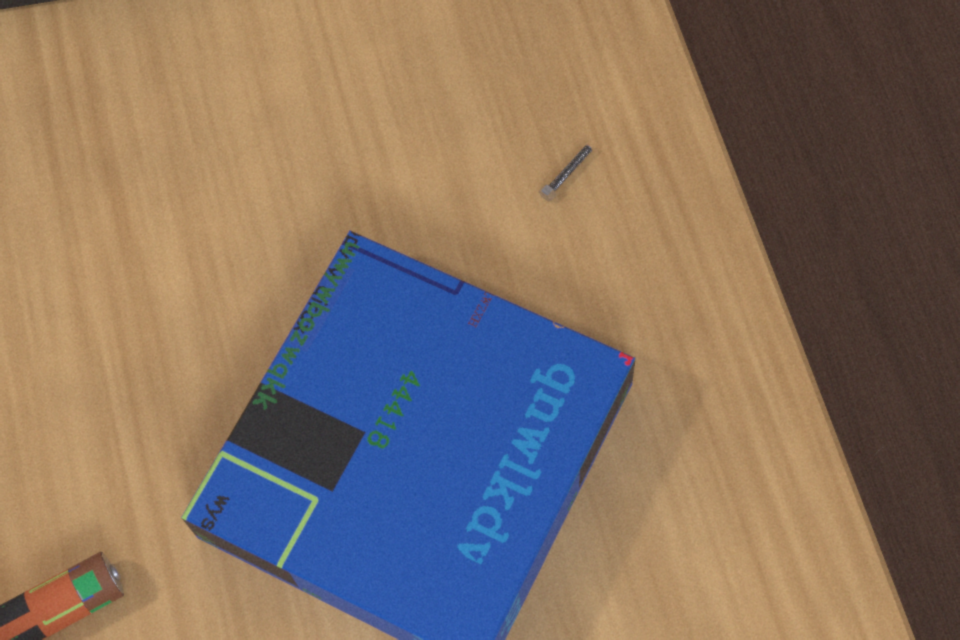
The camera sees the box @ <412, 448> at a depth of forty-five centimetres.
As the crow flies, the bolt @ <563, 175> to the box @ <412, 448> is eleven centimetres.
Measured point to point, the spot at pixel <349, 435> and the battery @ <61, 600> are nine centimetres apart.
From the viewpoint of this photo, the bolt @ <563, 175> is fifty centimetres away.
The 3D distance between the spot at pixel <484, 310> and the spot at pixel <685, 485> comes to eight centimetres.
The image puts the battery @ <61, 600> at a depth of forty-four centimetres.
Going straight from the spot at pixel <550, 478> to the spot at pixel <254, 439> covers eight centimetres.
